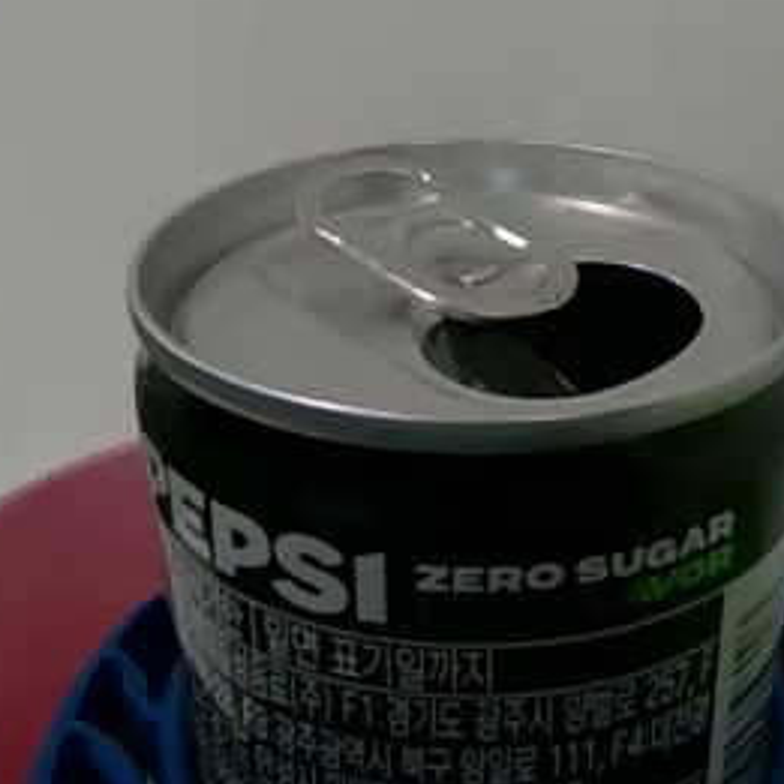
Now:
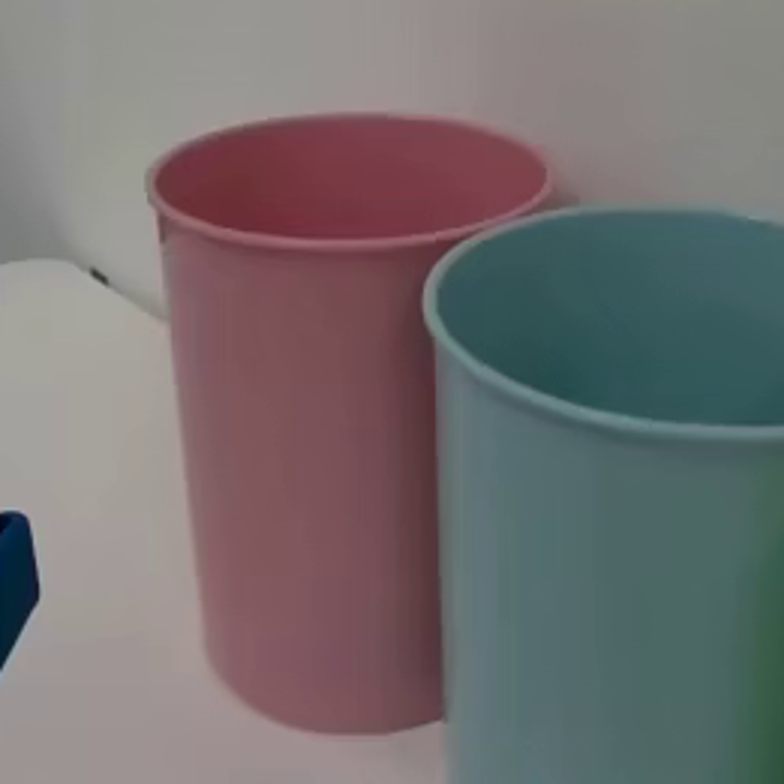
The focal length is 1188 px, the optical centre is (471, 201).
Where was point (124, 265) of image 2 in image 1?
hidden
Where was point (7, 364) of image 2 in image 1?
out of view
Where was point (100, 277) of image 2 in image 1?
out of view
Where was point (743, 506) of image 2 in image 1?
out of view
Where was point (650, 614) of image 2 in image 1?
out of view
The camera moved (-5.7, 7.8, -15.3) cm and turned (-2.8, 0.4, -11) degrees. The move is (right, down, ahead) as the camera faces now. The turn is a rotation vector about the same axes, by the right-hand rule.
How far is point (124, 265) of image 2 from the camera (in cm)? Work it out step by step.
Same point in image 1: hidden, so can't triangulate
Depth: about 88.2 cm
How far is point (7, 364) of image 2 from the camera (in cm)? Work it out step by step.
Same point in image 1: out of view, so can't triangulate
Depth: about 79.8 cm
